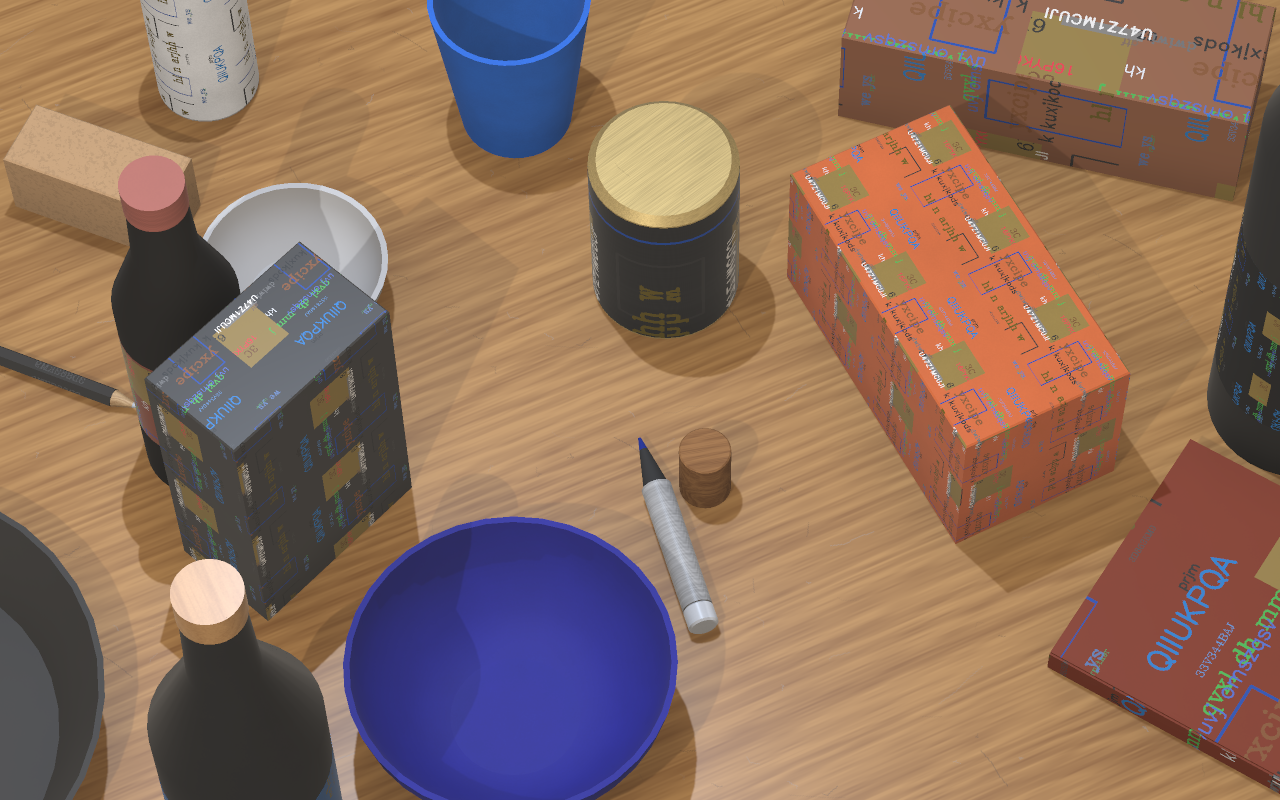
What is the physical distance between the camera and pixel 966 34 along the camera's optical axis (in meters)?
2.02

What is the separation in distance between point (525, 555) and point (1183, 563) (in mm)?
317

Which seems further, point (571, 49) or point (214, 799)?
point (571, 49)

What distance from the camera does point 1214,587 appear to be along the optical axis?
6.313 feet

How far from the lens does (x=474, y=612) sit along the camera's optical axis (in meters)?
1.92

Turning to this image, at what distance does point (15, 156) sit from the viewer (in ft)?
6.65

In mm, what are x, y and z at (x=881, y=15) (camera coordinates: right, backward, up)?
(122, -2031, 195)

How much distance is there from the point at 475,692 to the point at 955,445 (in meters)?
0.26

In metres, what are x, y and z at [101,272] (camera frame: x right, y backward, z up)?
(-0.274, -2.043, 0.065)

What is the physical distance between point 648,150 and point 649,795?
31.2cm

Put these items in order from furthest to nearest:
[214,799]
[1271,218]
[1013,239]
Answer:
[1013,239]
[1271,218]
[214,799]

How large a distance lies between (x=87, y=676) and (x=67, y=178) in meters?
0.28

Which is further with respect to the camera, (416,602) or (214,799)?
(416,602)

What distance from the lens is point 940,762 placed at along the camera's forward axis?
1.90m

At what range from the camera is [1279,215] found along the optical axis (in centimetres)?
180.3

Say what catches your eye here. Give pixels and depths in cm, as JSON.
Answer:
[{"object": "cup", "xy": [514, 90], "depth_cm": 200.7}, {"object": "box", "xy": [79, 172], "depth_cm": 202.1}]

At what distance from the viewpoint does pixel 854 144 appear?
2.08m

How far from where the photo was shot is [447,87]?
82.62 inches
